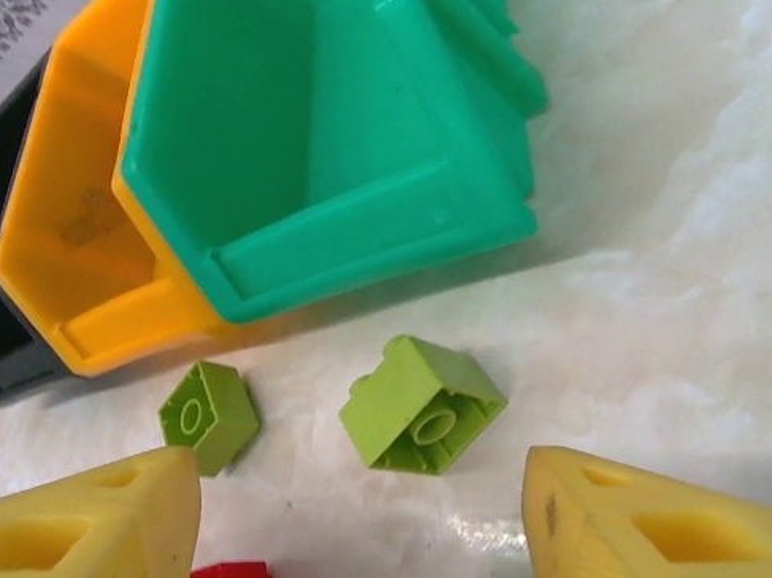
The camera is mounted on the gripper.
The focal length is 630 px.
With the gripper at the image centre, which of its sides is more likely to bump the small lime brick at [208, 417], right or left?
left
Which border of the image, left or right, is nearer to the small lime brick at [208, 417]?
left
